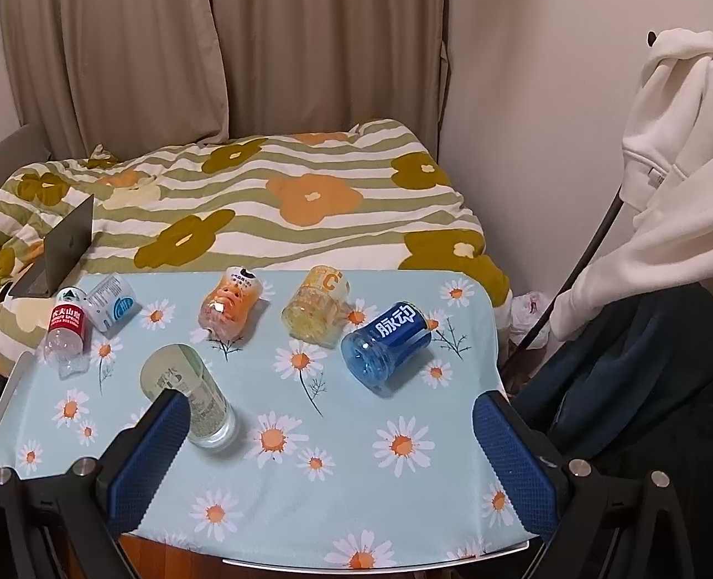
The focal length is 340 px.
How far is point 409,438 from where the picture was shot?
32.8 centimetres

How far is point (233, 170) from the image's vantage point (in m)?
1.097

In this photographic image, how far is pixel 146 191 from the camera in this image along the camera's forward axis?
3.359 ft

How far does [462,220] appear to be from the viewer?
82.0 cm

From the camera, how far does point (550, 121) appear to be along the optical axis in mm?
691

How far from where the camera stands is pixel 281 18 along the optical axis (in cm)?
107.6

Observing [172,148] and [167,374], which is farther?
[172,148]

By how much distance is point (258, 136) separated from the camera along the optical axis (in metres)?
1.329

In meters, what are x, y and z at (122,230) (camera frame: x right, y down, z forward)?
(-0.743, -0.195, 0.890)

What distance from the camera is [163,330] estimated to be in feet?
1.340

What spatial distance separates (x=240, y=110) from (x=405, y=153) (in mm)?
788

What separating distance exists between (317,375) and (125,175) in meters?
1.270

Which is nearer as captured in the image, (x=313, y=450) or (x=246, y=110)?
(x=313, y=450)

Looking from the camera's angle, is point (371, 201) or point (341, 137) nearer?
point (371, 201)

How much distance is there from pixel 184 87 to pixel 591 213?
1.570m

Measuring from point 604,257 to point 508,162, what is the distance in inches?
32.74

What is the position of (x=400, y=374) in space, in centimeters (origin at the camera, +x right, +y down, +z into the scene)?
(5.2, 9.8, 38.5)

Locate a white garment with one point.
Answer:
(687, 137)
